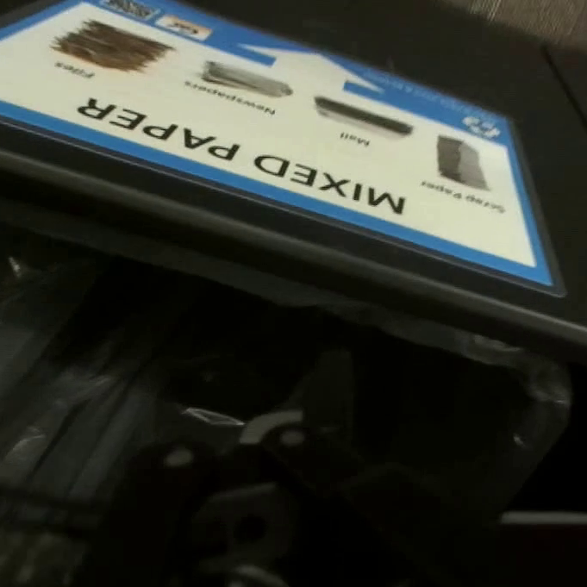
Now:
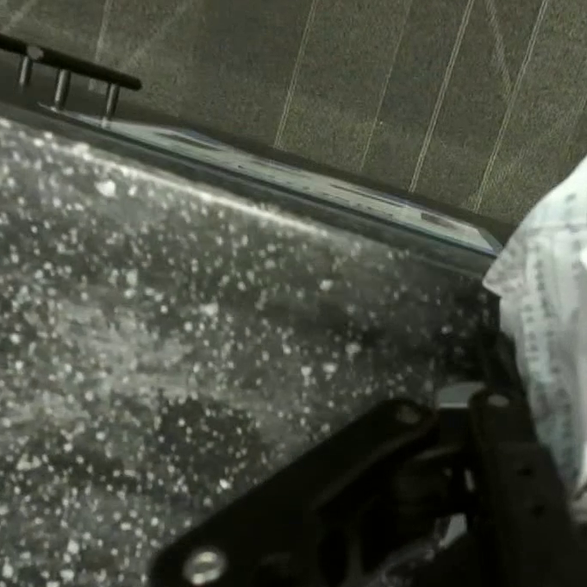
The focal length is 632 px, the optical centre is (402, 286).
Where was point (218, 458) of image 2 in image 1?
out of view
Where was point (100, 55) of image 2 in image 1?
out of view
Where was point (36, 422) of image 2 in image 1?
out of view
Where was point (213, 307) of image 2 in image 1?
out of view
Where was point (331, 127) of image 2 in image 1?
out of view
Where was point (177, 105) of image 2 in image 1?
out of view
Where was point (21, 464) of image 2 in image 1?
out of view
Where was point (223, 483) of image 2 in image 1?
out of view
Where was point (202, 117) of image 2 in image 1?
out of view
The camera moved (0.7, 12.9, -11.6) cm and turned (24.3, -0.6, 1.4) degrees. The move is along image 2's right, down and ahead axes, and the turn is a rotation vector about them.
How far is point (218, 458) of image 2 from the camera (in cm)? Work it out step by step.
Match in image 1: out of view, so can't triangulate
Depth by eye ≈ 18.3 cm
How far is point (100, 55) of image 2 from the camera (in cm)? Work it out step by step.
Match in image 1: out of view, so can't triangulate
Depth by eye ≈ 100.2 cm
